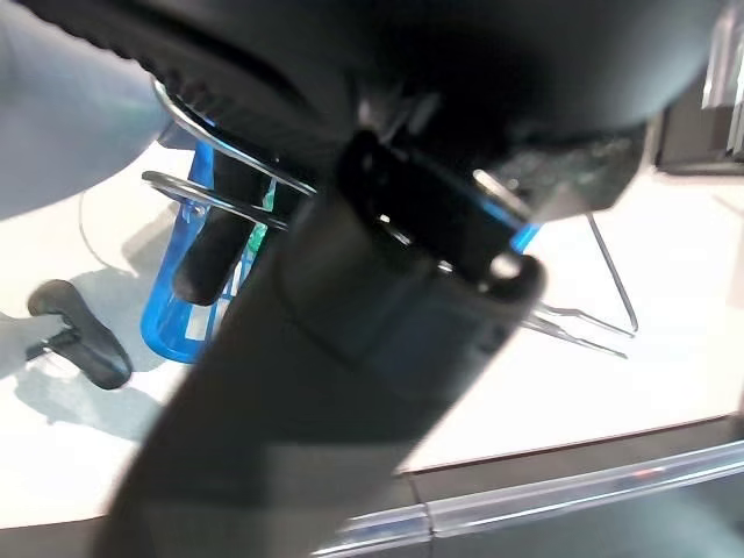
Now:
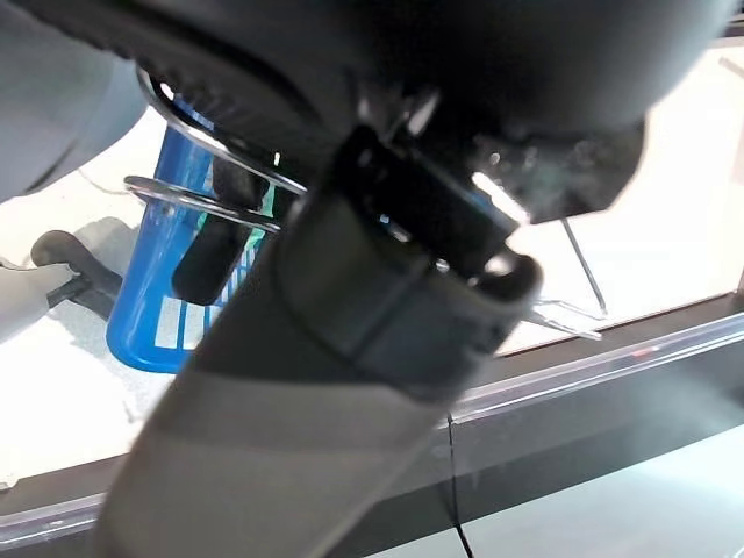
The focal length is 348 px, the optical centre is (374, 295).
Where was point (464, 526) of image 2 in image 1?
out of view
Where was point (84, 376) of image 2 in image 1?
[49, 430]
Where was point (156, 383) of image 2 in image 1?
[122, 447]
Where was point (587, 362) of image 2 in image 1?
[585, 478]
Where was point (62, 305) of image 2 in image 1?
[43, 357]
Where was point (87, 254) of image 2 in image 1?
[83, 305]
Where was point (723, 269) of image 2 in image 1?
[725, 389]
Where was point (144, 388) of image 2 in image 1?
[109, 452]
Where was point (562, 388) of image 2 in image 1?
[556, 507]
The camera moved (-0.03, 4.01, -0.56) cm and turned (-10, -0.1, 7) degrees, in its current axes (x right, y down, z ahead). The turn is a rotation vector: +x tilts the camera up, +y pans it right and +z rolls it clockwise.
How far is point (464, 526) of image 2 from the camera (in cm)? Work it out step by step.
In image 1: out of view, so can't triangulate
Depth by eye ≈ 70.8 cm
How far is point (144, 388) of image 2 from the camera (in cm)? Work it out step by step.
In image 1: (109, 452)
Lens distortion: small
Corrected for the turn = (109, 452) rotated by (10, 0.1, -7) degrees = (144, 412)
Disparity in y = 412 - 388 = 24 px
Pixels from centre = 412 - 295 = 117 px
Depth = (focal length · move down - pixels from centre · move ahead) / disparity = (348 · 4.01 - 117 · (-0.56)) / 24 = (1395.48 - (-65.52)) / 24 = 1461 / 24 = 60.9 cm
